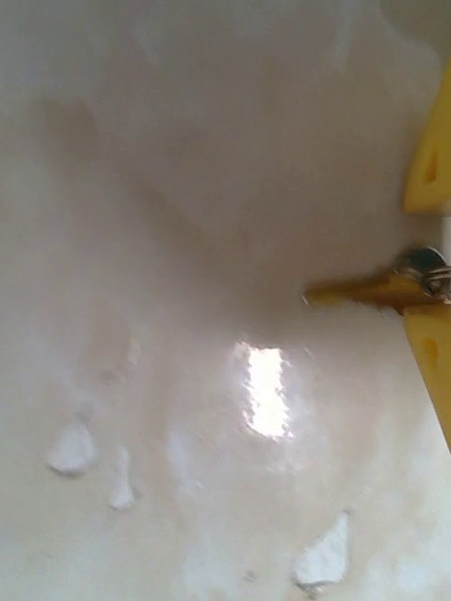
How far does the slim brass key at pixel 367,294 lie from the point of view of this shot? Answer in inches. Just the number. 3.5
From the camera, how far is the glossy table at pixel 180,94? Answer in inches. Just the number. 2.7
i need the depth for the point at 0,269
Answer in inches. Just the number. 2.7
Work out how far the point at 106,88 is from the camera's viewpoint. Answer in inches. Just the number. 2.6
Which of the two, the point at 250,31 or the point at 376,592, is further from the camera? point at 376,592
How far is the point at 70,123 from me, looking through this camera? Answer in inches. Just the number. 2.6
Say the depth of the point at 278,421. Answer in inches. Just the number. 3.5
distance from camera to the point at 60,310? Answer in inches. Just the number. 2.8
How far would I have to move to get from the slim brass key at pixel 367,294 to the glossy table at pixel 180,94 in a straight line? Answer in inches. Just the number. 1.8
